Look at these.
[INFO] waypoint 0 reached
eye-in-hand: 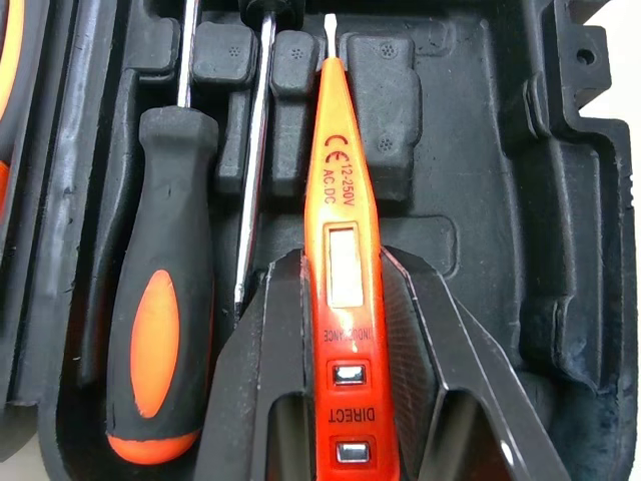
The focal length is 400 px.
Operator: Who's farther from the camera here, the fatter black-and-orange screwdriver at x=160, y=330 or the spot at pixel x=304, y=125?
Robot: the spot at pixel x=304, y=125
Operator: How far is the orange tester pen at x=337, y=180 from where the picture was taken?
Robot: 99 mm
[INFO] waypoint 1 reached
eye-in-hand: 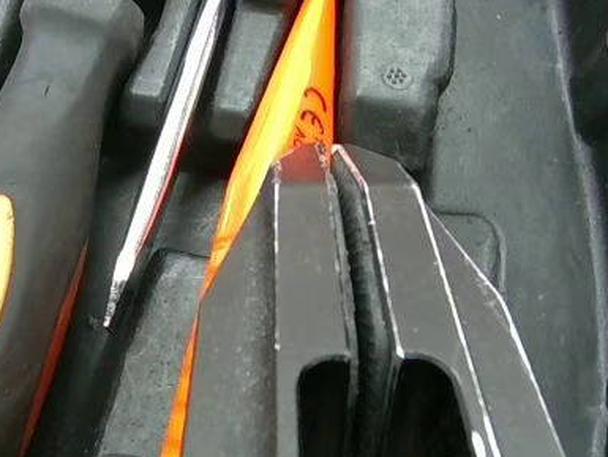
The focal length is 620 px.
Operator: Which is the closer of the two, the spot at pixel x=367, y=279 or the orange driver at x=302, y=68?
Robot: the spot at pixel x=367, y=279
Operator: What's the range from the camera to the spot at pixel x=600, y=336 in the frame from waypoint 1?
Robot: 113 mm
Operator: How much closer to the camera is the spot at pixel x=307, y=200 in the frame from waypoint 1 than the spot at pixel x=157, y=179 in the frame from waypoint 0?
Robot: 33 mm
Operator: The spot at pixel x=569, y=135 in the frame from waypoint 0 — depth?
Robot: 105 mm
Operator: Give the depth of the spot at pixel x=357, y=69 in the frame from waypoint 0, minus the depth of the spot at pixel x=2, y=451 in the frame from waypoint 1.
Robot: 26 mm
